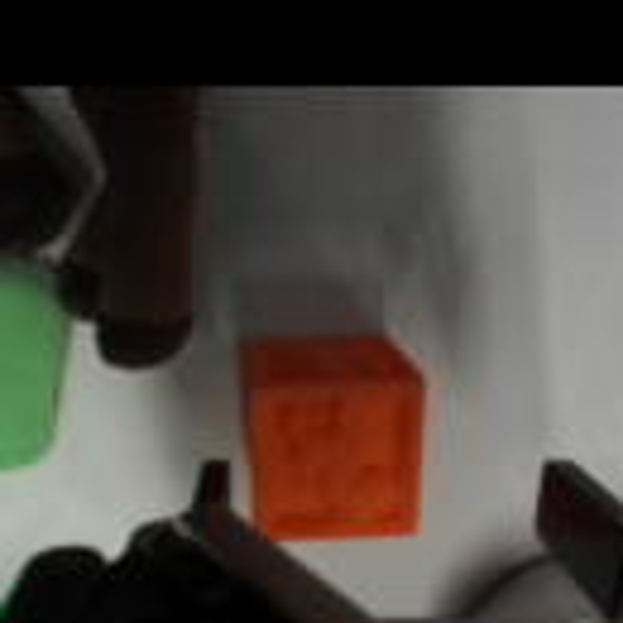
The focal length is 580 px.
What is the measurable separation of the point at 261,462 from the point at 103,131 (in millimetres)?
100

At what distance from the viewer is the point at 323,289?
8.50 inches

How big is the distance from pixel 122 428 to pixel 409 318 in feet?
0.39

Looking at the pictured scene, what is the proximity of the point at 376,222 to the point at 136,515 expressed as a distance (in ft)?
0.48

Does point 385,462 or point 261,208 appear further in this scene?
point 261,208

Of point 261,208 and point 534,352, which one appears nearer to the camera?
point 261,208

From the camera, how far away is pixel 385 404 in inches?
6.89

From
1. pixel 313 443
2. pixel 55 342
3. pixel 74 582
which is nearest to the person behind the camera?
pixel 74 582

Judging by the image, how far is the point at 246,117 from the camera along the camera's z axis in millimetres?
203

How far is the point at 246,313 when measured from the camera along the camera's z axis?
214 mm

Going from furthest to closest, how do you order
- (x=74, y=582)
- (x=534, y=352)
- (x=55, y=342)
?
(x=534, y=352), (x=55, y=342), (x=74, y=582)

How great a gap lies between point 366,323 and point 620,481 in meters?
0.13

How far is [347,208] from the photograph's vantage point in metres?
0.21

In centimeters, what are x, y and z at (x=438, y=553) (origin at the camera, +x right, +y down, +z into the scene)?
(5.5, 10.4, 24.2)

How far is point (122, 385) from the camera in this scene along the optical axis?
0.701ft

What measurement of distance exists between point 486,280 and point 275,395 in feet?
0.32

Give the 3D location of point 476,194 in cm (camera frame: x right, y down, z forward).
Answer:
(5.7, -4.0, 21.6)

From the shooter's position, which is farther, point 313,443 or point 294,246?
point 294,246

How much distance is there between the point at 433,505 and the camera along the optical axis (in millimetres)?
238

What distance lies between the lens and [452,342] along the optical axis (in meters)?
0.23

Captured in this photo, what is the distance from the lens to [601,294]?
0.748 ft

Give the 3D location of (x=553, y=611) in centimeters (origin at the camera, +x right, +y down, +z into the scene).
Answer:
(9.6, 11.9, 22.3)

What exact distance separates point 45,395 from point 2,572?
0.09 metres
